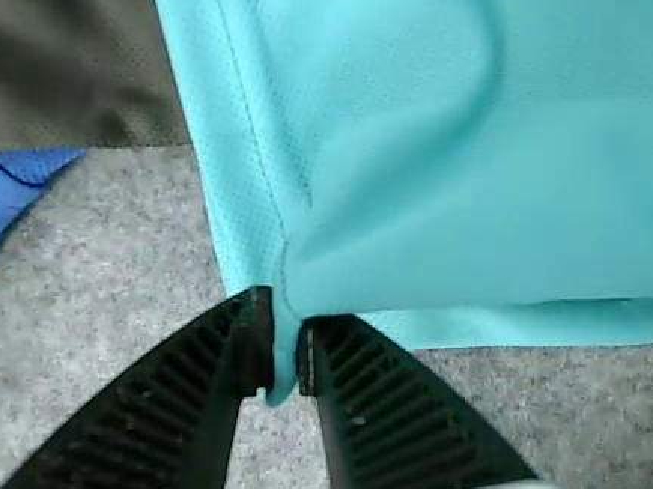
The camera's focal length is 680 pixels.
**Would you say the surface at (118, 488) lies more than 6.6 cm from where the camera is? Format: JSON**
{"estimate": true}

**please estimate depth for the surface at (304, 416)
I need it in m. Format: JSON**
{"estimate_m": 0.175}

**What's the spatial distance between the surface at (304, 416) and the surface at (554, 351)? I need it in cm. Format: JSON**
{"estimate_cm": 6.3}

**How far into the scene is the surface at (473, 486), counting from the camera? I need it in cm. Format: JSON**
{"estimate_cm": 8.5}

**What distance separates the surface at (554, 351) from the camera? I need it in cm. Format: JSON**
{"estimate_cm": 17.1}

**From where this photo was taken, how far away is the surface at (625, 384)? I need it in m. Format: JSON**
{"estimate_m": 0.173}

